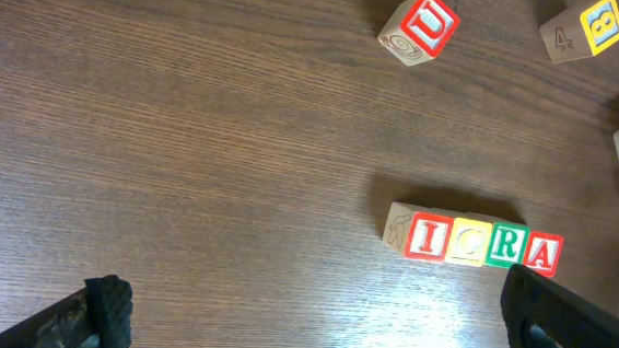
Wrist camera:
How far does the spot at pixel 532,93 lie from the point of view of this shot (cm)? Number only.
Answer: 26.5
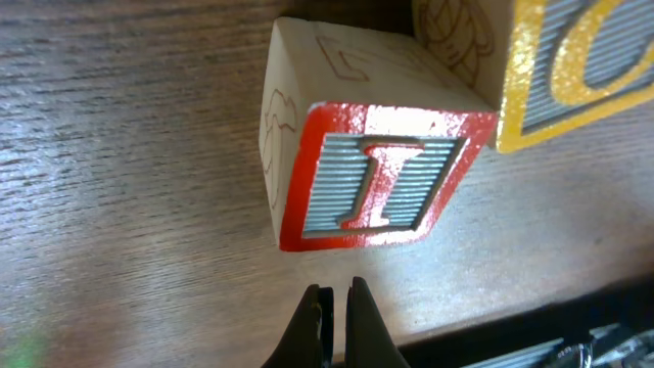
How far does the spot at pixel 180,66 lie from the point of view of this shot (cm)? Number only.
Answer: 6.2
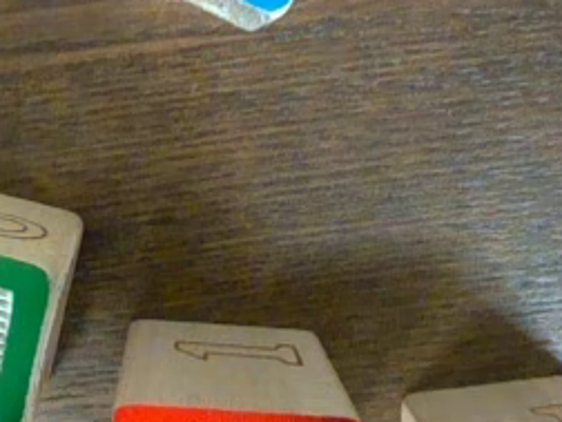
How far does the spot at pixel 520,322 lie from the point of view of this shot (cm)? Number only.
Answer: 12.3
